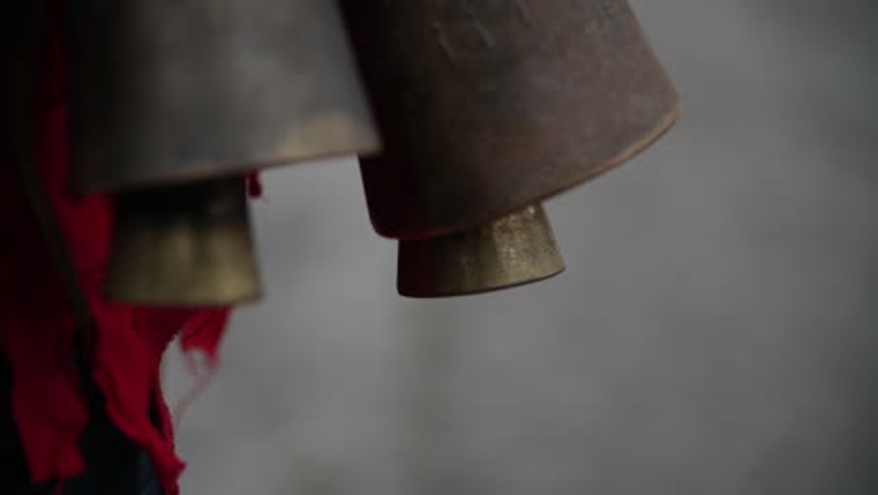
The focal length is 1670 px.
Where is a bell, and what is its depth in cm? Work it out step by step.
Pixel: (481, 257)
Endpoints: (398, 276), (554, 240)
Apparent size = √((554 - 398)² + (276 - 240)²) = 160 px
Physical size ≈ 6.0 cm
Depth = focal length × physical size / apparent size = 1670 × 6.0 / 160 = 62.6 cm
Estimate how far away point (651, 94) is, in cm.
58.4
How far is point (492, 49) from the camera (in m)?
0.566
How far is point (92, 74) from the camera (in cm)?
48.7
